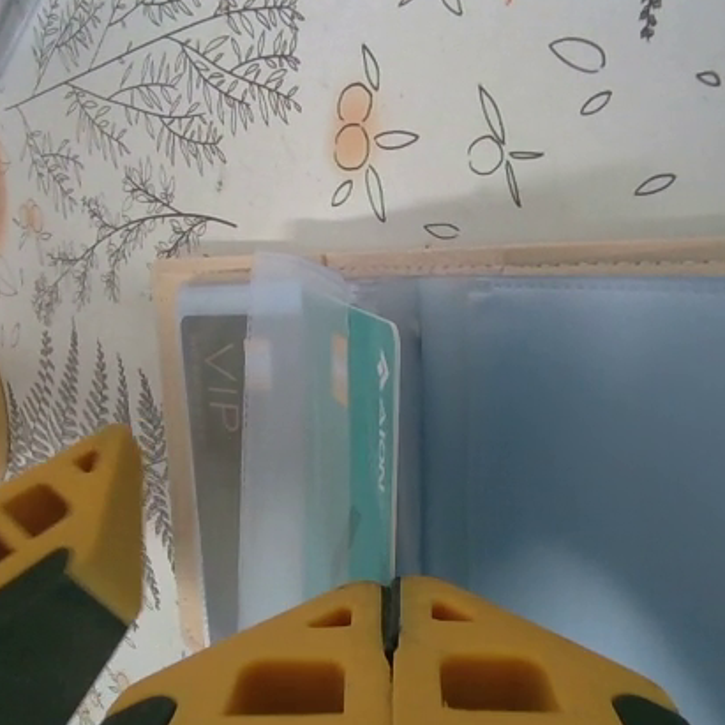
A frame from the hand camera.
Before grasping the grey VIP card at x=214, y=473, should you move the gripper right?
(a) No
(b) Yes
a
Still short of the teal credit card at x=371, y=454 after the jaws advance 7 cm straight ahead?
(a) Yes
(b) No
b
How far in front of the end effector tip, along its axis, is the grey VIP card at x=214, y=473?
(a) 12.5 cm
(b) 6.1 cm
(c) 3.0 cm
b
